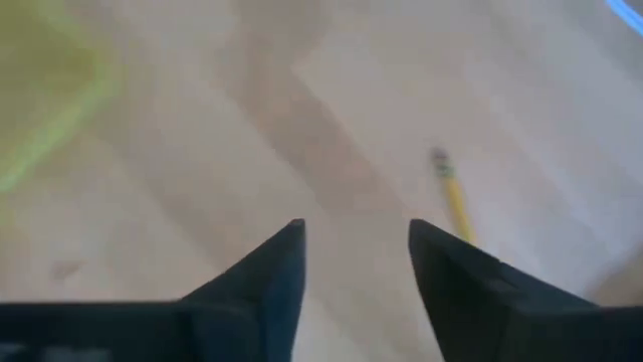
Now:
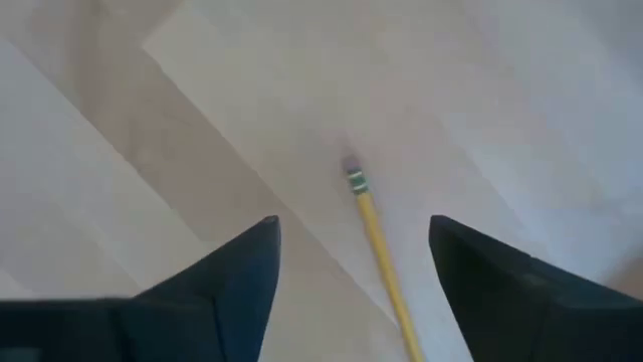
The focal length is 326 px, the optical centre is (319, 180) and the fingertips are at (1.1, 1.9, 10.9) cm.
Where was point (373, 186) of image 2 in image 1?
[458, 173]
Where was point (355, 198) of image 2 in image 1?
[443, 181]
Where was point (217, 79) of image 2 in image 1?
[348, 95]
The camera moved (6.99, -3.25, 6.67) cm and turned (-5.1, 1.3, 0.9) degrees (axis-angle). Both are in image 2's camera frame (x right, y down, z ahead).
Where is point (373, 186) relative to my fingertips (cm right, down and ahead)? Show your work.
Same point in image 1: (458, 173)
Lens distortion: small
With the camera's turn undone = (458, 173) rotated by (5.1, -1.3, -0.9) degrees = (450, 142)
Parallax in x = 450 − 373 = 77 px
Pixels from centre = 450 − 319 = 131 px
Depth = (focal length × move right − pixels from centre × move ahead) ÷ parallax = (326 × 6.99 − 131 × 6.67) ÷ 77 = (2278.74 − 873.77) ÷ 77 = 1404.97 ÷ 77 = 18.2 cm
Right of the camera = (x − centre x) × depth ÷ focal length = (373 − 319) × 18.2 ÷ 326 = 3.0 cm
Down from the camera = (y − centre y) × depth ÷ focal length = (186 − 180) × 18.2 ÷ 326 = 0.3 cm
From the fingertips = (right, down, depth) − fingertips = (3.0, 0.3, 18.2) − (1.1, 1.9, 10.9) = (1.9, -1.6, 7.3) cm
Would the fingertips close on that exact spot? no
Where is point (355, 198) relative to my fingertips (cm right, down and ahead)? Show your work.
Same point in image 1: (443, 181)
Lens distortion: small
With the camera's turn undone = (443, 181) rotated by (5.1, -1.3, -0.9) degrees = (435, 150)
Parallax in x = 435 − 355 = 80 px
Pixels from centre = 435 − 319 = 116 px
Depth = (focal length × move right − pixels from centre × move ahead) ÷ parallax = (326 × 6.99 − 116 × 6.67) ÷ 80 = (2278.74 − 773.72) ÷ 80 = 1505.02 ÷ 80 = 18.8 cm
Right of the camera = (x − centre x) × depth ÷ focal length = (355 − 319) × 18.8 ÷ 326 = 2.1 cm
Down from the camera = (y − centre y) × depth ÷ focal length = (198 − 180) × 18.8 ÷ 326 = 1.0 cm
From the fingertips = (right, down, depth) − fingertips = (2.1, 1.0, 18.8) − (1.1, 1.9, 10.9) = (1.0, -0.9, 7.9) cm
Would the fingertips close on that exact spot? no
